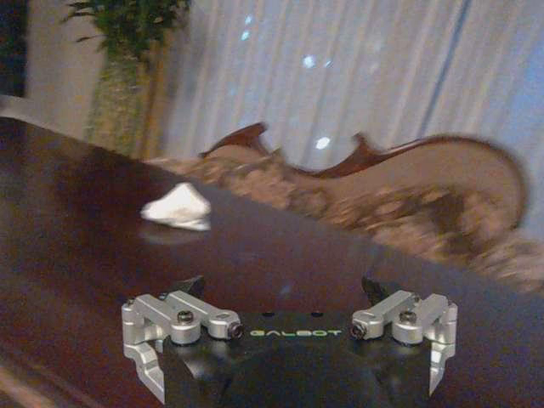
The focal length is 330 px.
Operator: Tell me the distance from the viewpoint to the dark tabletop near 77,255. In inches, please.
Robot: ~11.6 in
Operator: What's the depth to the spot at 31,169? In inches, please.
Robot: ~19.3 in
Operator: Taking depth into account, what's the distance between the spot at 42,107 and the dark tabletop near 77,255? In inches, please.
Robot: ~110.0 in
